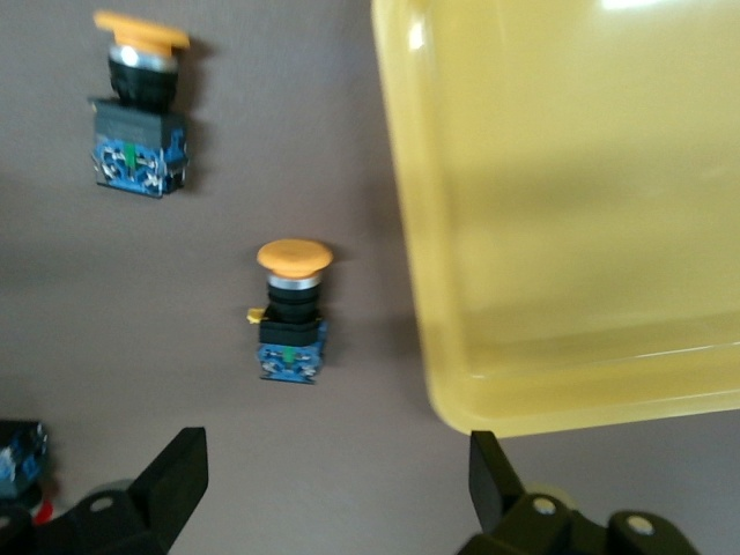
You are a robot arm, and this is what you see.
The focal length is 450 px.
(1) Please give the horizontal and the vertical move that line up the jaws with the yellow tray @ (567, 130). Give it in centimeters. Positive means right and down.
Solution: [11.2, -12.9]
(2) how far is the yellow-orange cap @ (147, 37) off the gripper centerline, left or right, in centimeters? Positive means right.
Solution: -8.8
(3) What's the approach distance from the fingertips to the yellow-orange cap @ (147, 37), in centimeters?
Solution: 5.1
(4) How far does the arm still need to advance before the fingertips are even with the yellow tray @ (567, 130), in centimeters?
Solution: 8.1
